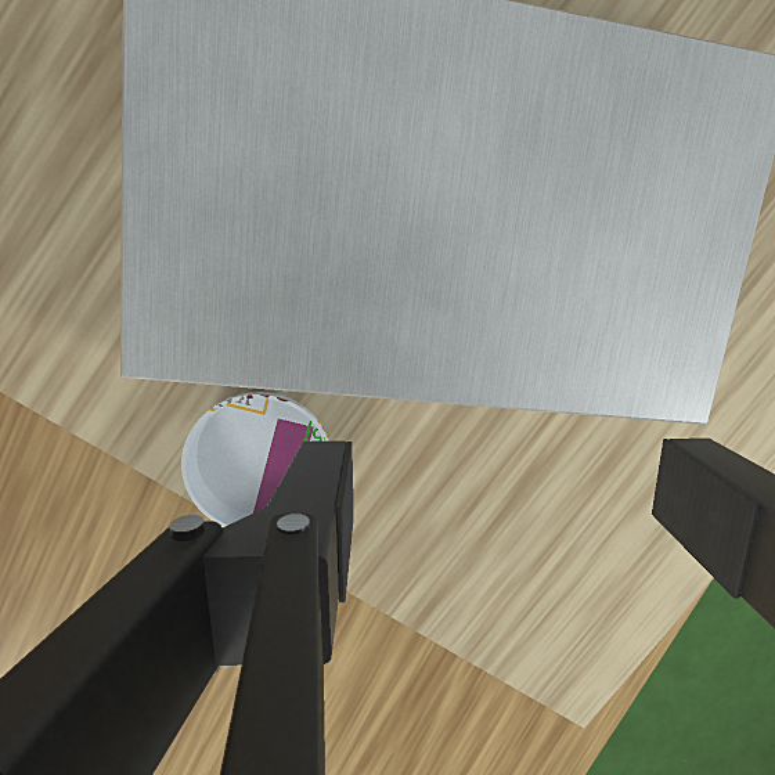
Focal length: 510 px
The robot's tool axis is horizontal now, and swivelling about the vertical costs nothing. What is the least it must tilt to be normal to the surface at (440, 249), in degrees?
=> 90°
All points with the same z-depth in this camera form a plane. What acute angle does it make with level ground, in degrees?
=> 15°
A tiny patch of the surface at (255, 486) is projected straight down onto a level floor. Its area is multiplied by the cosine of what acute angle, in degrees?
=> 0°
